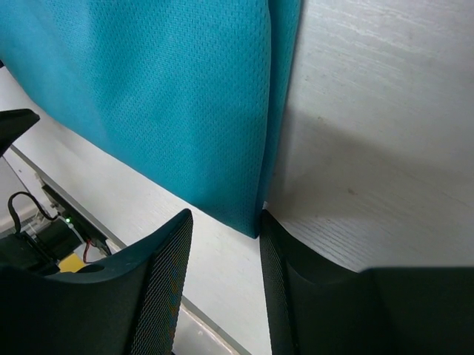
**By how much should the gripper move forward to bring its tips level with the teal shirt at pixel (163,97)?**
2.6 cm

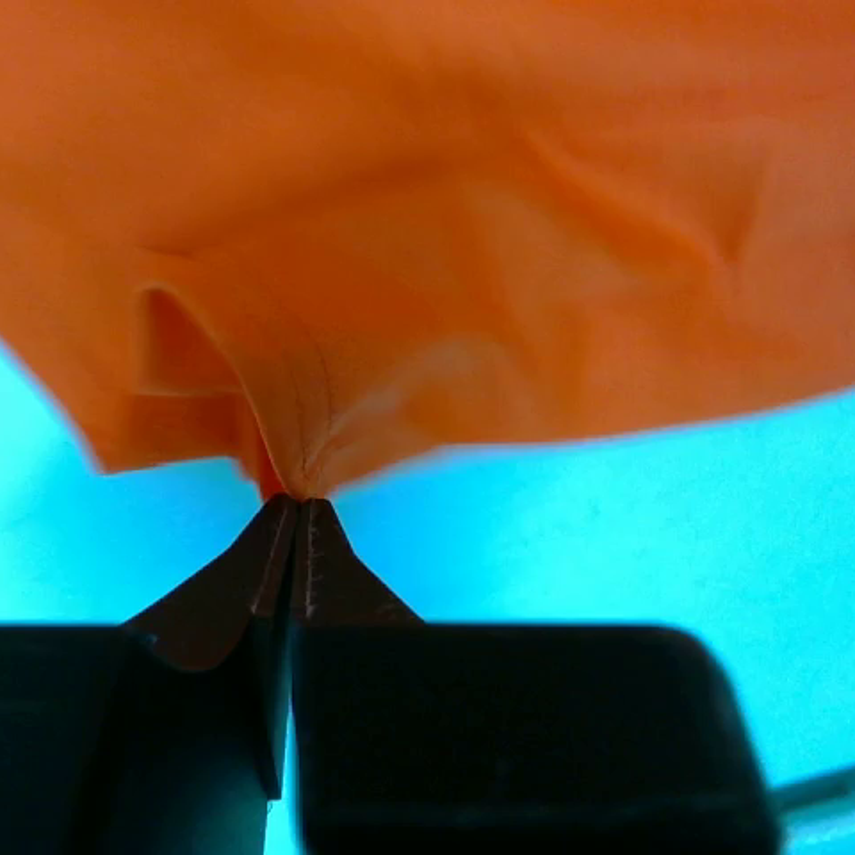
**By how much should the gripper move forward to bring its tips level with the cloth at pixel (481,214)?**
6.1 cm

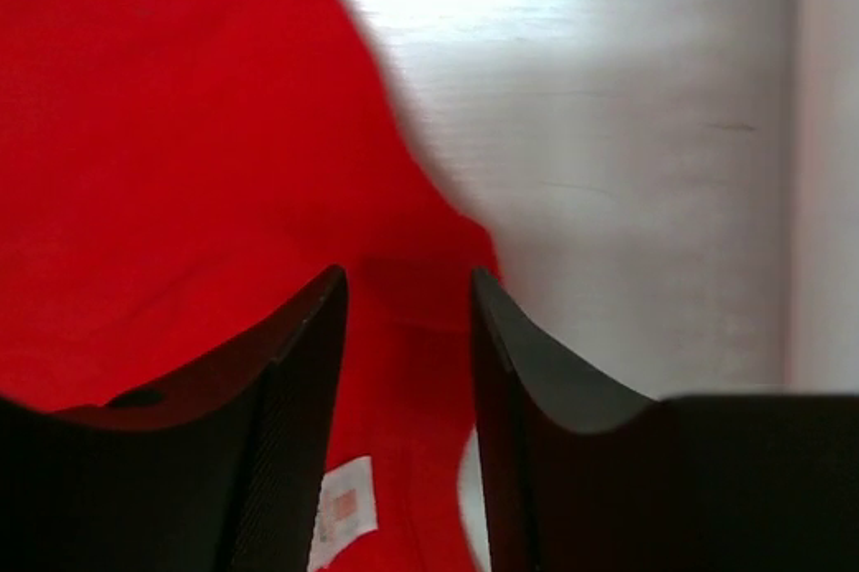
**By how much should the gripper move forward to bring its tips level with the red t-shirt at pixel (121,103)?**
4.7 cm

